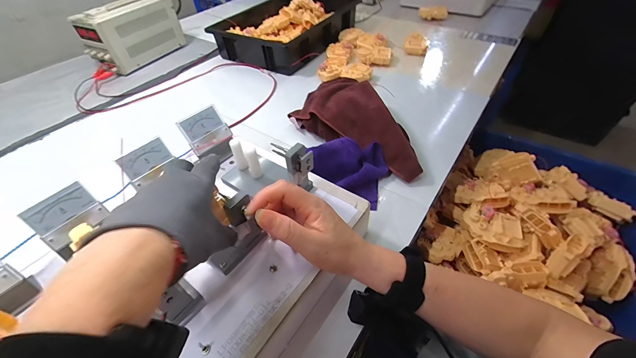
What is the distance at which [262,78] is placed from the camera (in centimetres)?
78.6

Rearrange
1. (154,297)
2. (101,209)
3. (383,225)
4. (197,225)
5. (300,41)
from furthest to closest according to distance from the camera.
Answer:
(300,41)
(383,225)
(101,209)
(197,225)
(154,297)

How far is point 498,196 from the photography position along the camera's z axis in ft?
1.776

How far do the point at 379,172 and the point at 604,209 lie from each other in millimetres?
461

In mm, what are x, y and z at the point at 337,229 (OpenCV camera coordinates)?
(19, 50, 278)

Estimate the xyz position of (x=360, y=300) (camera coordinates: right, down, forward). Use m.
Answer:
(0.050, 0.141, 0.325)

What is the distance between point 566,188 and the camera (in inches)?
22.18

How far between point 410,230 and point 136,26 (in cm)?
93.7

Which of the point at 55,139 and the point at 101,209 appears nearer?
the point at 101,209

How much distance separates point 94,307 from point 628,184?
0.925 metres

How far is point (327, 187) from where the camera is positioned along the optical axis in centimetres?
40.3

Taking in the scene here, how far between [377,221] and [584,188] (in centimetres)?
49.0

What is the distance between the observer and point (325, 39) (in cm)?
89.4

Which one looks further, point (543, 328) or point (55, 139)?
point (55, 139)

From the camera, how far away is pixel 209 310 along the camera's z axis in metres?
0.291

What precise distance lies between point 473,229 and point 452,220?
0.091 m

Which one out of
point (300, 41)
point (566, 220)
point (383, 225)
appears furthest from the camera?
point (300, 41)

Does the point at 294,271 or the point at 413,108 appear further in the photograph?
the point at 413,108

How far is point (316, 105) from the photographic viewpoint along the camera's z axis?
1.781ft

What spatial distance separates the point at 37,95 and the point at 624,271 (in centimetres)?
131.6

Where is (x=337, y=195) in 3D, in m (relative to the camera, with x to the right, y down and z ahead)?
(0.028, 0.023, 0.392)

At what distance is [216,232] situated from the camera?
9.08 inches

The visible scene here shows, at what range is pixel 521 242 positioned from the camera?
479mm
